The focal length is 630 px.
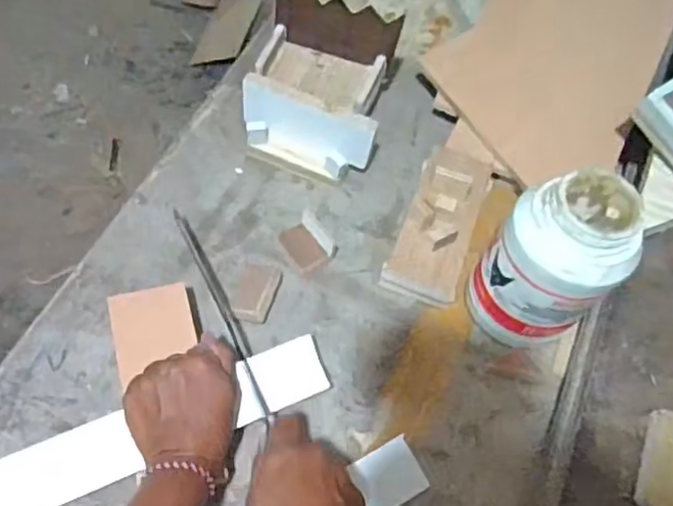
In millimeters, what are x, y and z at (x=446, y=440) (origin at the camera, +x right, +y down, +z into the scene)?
(92, 157, 527)

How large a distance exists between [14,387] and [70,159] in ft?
4.49

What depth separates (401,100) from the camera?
0.73m

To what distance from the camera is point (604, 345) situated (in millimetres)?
539

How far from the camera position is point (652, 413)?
502mm

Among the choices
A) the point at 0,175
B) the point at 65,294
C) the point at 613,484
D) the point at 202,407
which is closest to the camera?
the point at 202,407

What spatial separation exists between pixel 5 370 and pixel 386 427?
1.073 feet

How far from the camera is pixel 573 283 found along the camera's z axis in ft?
1.54

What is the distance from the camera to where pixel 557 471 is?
482 millimetres

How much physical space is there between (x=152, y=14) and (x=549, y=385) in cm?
195.5

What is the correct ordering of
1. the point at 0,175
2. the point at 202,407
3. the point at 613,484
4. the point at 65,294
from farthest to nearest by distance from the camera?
the point at 0,175 → the point at 65,294 → the point at 613,484 → the point at 202,407

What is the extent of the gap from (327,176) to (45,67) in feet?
5.25

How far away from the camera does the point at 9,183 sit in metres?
1.64

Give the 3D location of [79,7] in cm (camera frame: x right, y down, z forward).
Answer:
(-84.6, -80.2, 205.2)

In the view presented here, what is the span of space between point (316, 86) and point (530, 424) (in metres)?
0.39

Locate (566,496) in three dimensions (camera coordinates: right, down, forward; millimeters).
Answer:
(167, 178, 465)

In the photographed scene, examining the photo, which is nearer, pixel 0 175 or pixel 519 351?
pixel 519 351

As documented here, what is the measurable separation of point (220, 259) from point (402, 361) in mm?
193

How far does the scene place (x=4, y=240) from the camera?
1.57 m

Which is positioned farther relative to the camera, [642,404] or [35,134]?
[35,134]

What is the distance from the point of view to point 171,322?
0.50 metres

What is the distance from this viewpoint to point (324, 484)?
1.255ft

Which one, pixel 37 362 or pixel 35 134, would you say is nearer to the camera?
pixel 37 362
